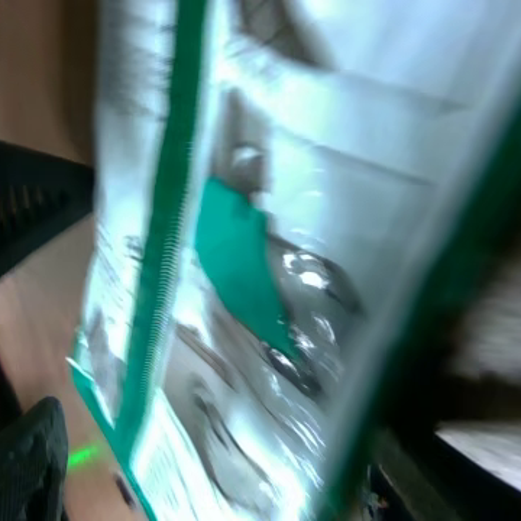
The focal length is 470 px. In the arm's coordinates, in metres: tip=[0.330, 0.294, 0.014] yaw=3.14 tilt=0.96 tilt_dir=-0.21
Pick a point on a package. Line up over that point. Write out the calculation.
Package: pixel (335, 132)
Spot straight below the gripper: (290, 391)
Offset right in the picture ≈ 0.009 m
Offset up in the picture ≈ 0.058 m
Picture right, in the arm's axes = (cos(yaw), sin(yaw)) = (cos(3.14), sin(3.14)) = (-1.000, 0.002)
Picture up, in the arm's axes = (-sin(yaw), cos(yaw)) = (-0.002, -1.000)
Move = offset right · picture right + offset up · picture up = 0.009 · (-1.000, 0.002) + 0.058 · (-0.002, -1.000) = (-0.009, -0.058) m
Goal = tip + move = (0.330, 0.294) + (-0.009, -0.058) = (0.321, 0.236) m
Distance to move = √((-0.009)² + (-0.058)²) = 0.059 m
Lined up to begin with (within 0.02 m)? 0.059 ≥ 0.02, so no
